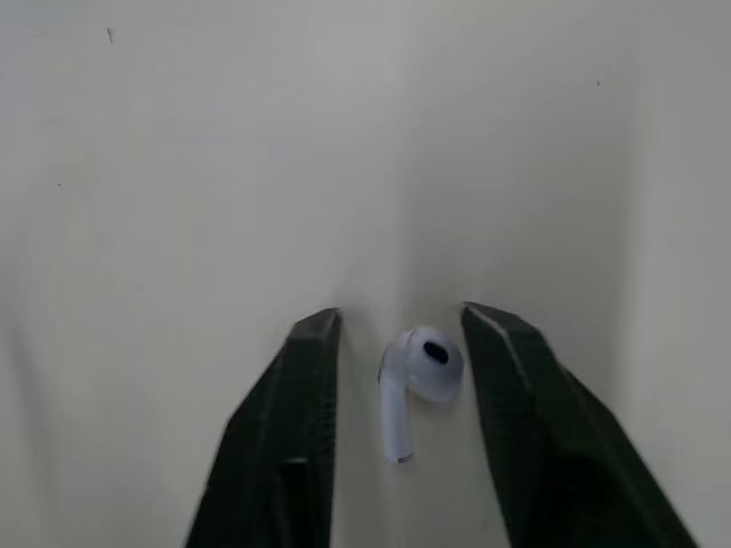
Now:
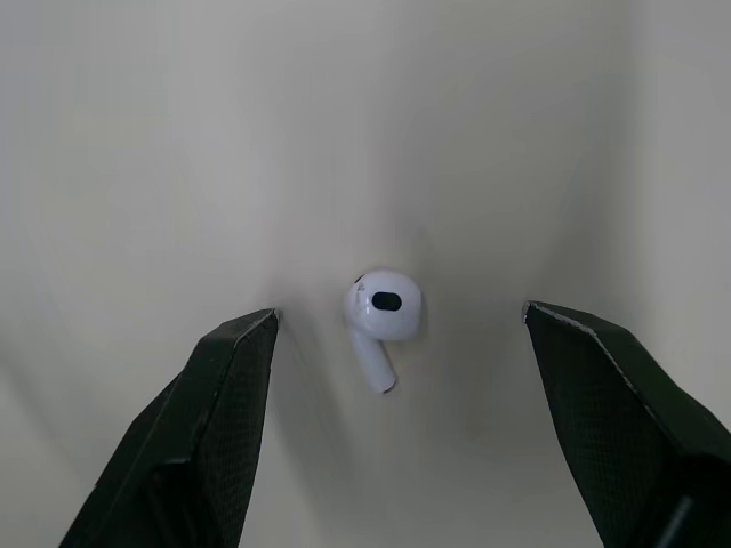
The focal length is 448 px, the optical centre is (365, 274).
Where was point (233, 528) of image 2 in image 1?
on the gripper
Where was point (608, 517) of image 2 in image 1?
on the gripper
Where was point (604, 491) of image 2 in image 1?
on the gripper
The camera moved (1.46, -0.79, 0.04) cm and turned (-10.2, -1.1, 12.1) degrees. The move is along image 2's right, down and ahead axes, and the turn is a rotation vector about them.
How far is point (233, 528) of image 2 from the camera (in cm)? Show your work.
In image 1: it moves with the camera, so can't triangulate
Depth by eye ≈ 7.2 cm
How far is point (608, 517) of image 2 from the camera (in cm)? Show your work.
In image 1: it moves with the camera, so can't triangulate
Depth by eye ≈ 6.9 cm
